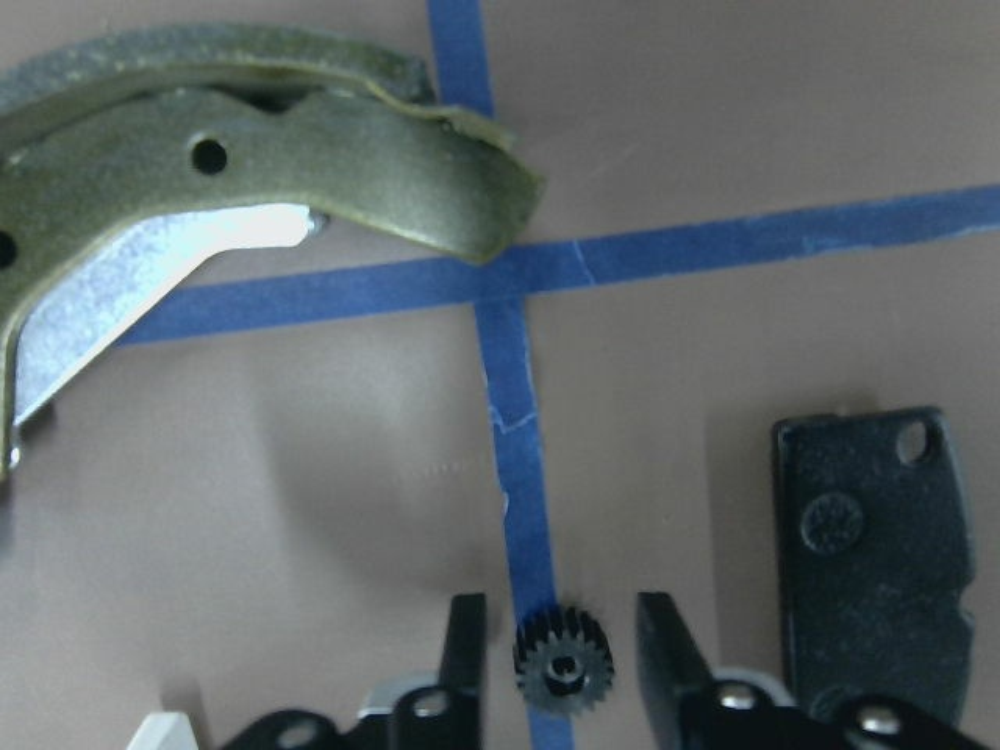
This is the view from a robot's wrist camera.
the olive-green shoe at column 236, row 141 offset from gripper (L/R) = Left by 58 mm
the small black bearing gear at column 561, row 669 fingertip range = 7 mm
